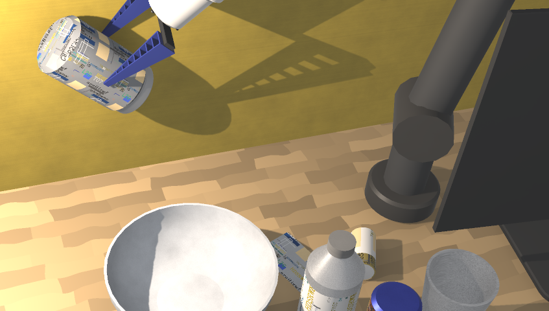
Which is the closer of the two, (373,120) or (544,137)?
(544,137)

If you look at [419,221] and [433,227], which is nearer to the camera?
[433,227]

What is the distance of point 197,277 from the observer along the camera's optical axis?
0.96m

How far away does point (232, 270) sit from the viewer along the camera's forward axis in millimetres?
968

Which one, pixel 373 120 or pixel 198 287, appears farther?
pixel 373 120

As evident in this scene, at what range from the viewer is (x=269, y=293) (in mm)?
900

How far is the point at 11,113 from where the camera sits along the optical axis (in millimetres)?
1090

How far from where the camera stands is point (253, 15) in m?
1.13

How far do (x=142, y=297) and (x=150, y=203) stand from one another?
163 mm

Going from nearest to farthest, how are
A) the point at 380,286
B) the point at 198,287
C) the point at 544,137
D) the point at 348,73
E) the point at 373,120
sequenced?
the point at 380,286, the point at 544,137, the point at 198,287, the point at 348,73, the point at 373,120

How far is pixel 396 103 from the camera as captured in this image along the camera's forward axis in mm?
1019

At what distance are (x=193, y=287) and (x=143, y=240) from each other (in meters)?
0.08

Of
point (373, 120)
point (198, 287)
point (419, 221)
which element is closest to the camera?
point (198, 287)

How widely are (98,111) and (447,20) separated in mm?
516

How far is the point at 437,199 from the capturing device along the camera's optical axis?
1117 millimetres

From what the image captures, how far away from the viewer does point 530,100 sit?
33.19 inches

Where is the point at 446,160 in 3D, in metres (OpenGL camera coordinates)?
(0.257, -0.007, -1.182)

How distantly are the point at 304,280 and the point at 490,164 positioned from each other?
0.25m

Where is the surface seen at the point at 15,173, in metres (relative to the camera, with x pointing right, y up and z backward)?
(-0.380, -0.027, -1.163)

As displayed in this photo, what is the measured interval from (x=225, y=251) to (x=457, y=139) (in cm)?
44.5

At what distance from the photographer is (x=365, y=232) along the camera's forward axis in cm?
100.9

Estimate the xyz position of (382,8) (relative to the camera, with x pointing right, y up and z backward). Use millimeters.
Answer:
(165, 225, -1209)

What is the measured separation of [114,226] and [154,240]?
79 millimetres
